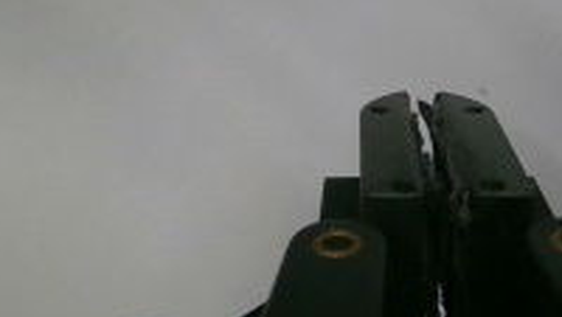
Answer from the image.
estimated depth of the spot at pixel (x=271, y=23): 16.9 cm
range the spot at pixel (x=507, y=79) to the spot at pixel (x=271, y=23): 6.6 cm
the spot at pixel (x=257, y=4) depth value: 17.2 cm
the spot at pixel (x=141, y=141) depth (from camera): 16.9 cm
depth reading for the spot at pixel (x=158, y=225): 16.1 cm
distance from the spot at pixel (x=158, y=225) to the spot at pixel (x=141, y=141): 2.4 cm
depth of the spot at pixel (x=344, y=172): 15.3 cm
